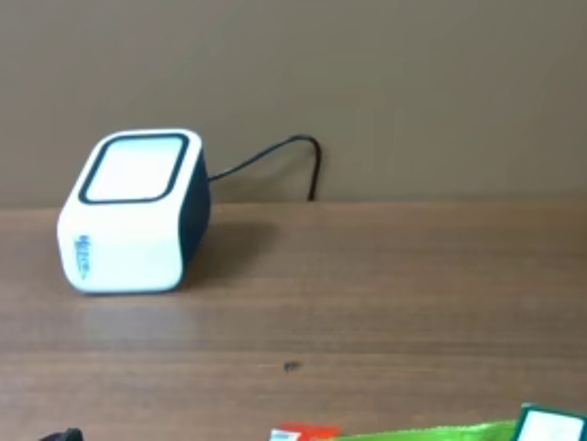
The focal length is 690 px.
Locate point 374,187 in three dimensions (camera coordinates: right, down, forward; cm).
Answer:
(7.6, -3.0, 63.4)

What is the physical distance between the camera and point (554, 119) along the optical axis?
0.564 metres

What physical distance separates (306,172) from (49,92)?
0.788 feet

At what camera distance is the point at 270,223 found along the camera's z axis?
2.021 ft

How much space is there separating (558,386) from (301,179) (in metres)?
0.336

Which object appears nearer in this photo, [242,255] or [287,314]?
[287,314]

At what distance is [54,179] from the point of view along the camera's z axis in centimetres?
70.8

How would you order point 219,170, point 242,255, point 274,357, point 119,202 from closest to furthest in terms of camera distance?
point 274,357, point 119,202, point 242,255, point 219,170

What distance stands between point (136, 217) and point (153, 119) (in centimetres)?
16.8

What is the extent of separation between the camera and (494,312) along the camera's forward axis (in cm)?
44.4

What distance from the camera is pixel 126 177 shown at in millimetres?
547

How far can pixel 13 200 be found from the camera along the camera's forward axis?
2.397ft

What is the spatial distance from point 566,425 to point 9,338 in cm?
38.0

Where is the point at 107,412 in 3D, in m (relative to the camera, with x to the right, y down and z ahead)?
(-0.102, 0.108, 0.414)

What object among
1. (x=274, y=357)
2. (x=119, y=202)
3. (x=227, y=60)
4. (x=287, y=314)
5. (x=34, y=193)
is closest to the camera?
(x=274, y=357)

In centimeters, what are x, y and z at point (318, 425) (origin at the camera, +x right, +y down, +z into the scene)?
(1.5, 11.1, 37.7)

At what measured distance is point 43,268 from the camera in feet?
1.939

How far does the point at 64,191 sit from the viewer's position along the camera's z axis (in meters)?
0.712

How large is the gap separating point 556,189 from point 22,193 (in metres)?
0.512

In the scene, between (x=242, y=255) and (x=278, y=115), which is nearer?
(x=242, y=255)

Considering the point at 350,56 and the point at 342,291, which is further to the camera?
the point at 350,56

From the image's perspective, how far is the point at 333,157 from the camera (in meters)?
0.630

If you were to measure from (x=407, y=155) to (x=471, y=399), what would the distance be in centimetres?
28.6
